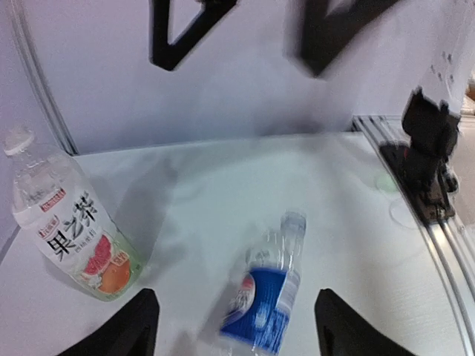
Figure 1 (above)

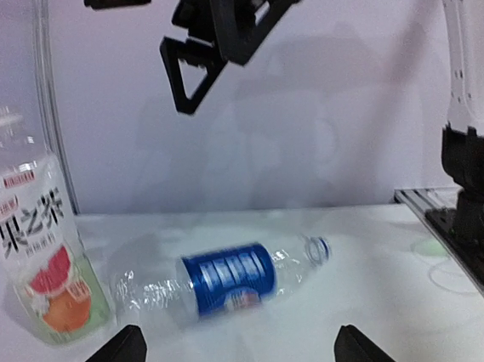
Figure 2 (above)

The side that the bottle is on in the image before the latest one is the left.
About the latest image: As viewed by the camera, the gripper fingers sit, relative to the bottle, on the right.
